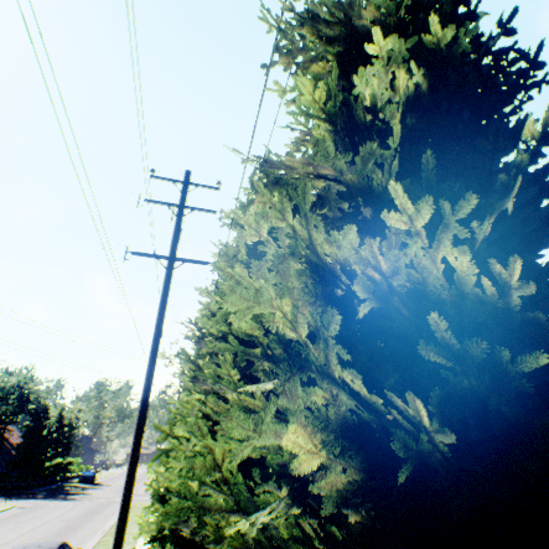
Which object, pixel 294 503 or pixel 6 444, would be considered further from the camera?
pixel 6 444

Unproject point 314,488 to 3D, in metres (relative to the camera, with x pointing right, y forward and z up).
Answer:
(0.19, 1.82, -0.97)

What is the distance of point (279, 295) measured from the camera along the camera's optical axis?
267 centimetres

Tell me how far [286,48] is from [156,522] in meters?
12.3

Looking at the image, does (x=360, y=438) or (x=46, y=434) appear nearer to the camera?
(x=360, y=438)

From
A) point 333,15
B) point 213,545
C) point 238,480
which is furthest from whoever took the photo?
point 333,15

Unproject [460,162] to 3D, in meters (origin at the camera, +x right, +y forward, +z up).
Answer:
(1.46, 2.94, 0.87)

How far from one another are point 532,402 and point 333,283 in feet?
3.75

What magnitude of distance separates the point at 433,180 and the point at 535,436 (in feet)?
4.29

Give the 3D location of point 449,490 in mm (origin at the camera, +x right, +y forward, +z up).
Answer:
(889, 1959, -1084)

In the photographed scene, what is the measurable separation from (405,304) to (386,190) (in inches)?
37.4

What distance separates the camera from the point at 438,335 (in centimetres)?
149

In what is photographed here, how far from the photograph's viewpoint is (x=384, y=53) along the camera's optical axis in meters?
2.81

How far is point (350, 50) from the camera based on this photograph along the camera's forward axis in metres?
3.49

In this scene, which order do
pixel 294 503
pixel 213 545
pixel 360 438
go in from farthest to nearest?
pixel 213 545 → pixel 294 503 → pixel 360 438

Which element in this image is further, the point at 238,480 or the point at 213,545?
the point at 238,480

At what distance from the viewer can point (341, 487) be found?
1839mm

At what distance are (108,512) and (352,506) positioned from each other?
122 feet

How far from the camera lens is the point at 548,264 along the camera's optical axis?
194 cm

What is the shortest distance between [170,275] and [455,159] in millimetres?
9129

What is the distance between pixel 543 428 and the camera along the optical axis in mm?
1615

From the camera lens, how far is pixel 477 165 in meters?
2.72

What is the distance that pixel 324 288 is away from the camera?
216 centimetres
